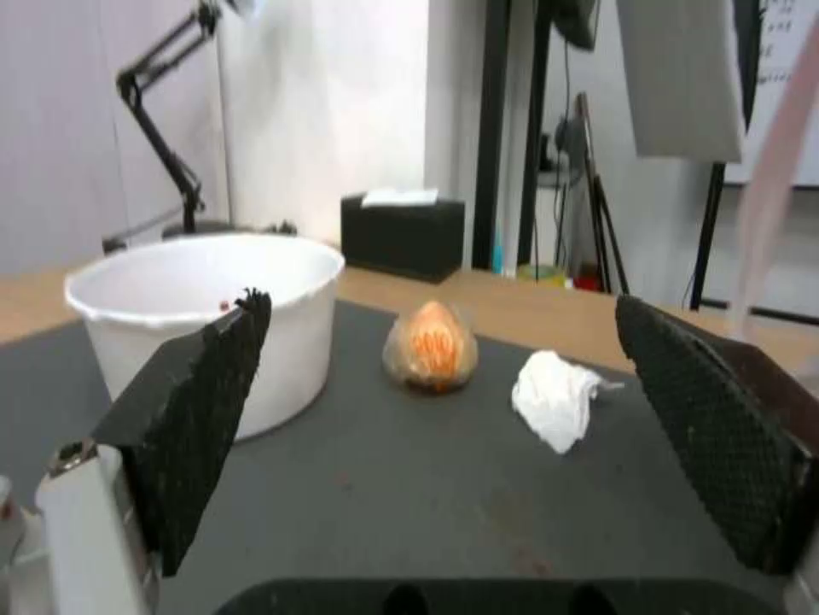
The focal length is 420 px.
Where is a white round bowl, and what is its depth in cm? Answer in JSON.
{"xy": [141, 297], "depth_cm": 41.8}
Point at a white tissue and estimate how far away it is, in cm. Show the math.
Pixel: (553, 389)
Endpoints: (532, 429), (579, 366)
Size in pixels = √((579 - 532)² + (429 - 366)²) = 79 px
True size ≈ 7.1 cm
Distance from the camera = focal length × true size / size in pixels = 420 × 7.1 / 79 = 37.7 cm
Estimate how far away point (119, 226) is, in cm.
116.3
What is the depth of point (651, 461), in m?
0.332
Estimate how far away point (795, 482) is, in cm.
7.1
